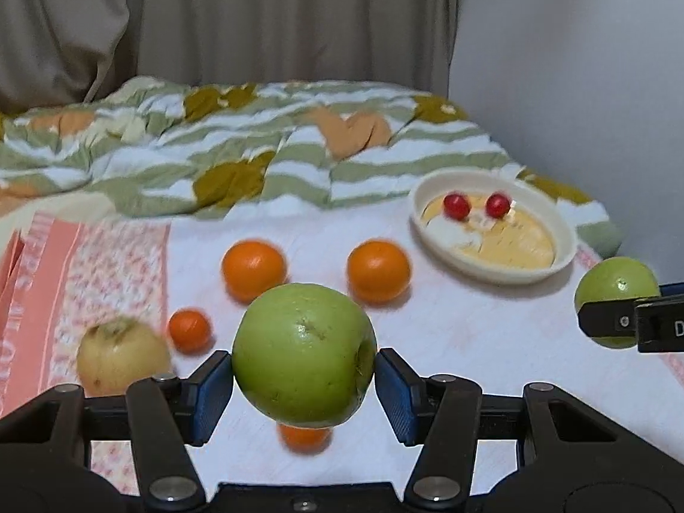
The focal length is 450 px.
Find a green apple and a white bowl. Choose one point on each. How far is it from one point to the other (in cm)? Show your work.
Green apple: at (306, 345), depth ≈ 13.4 cm
White bowl: at (465, 180), depth ≈ 53.6 cm
Difference across the image ≈ 23.7 cm
Depth difference = 53.6 - 13.4 = 40.2 cm
Straight-line distance = √(difference across the image² + depth difference²) = √(23.7² + 40.2²) = 46.7 cm
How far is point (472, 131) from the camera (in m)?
1.102
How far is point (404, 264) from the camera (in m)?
0.388
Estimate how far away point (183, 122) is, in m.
1.152
